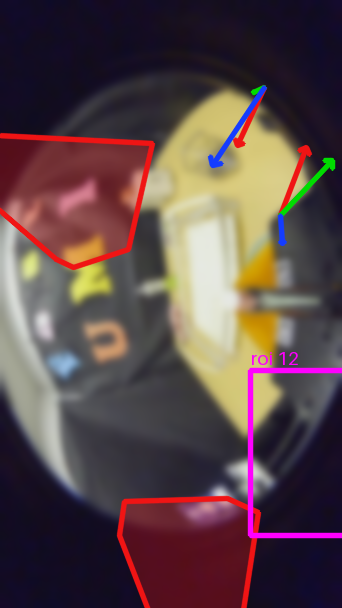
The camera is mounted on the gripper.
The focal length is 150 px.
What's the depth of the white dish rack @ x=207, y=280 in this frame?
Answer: about 0.461 m
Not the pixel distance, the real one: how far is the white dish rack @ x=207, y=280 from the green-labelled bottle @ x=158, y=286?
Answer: about 0.292 m
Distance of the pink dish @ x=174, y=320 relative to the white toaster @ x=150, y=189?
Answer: about 0.684 m
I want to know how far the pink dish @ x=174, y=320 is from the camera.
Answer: about 0.874 m
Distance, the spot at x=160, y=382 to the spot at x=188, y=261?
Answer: about 0.983 m
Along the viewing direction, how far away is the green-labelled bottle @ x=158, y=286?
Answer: about 0.676 m
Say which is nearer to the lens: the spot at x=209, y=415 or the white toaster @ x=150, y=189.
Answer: the white toaster @ x=150, y=189
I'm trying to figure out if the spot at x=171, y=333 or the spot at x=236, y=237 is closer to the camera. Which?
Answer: the spot at x=236, y=237
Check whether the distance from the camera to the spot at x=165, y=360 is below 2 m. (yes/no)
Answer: yes
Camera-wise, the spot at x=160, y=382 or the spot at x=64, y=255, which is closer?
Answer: the spot at x=64, y=255
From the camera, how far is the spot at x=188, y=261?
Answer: about 0.555 m
